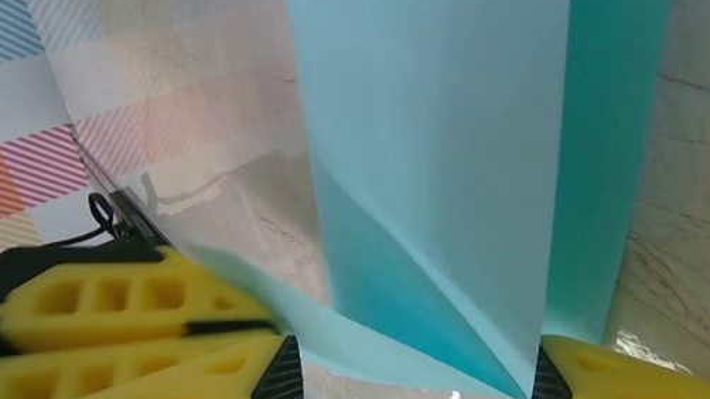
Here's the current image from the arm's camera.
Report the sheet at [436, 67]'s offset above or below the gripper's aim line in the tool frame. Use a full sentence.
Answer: From the hand camera's perspective, the sheet at [436, 67] is offset from the gripper centerline by 1.6 inches up.
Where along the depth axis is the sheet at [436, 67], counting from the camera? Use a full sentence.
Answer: Looking through the camera, the sheet at [436, 67] is about 4.2 inches away.
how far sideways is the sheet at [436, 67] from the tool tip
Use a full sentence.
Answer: Relative to the jaws, the side-to-side position of the sheet at [436, 67] is 0.2 inches to the right.
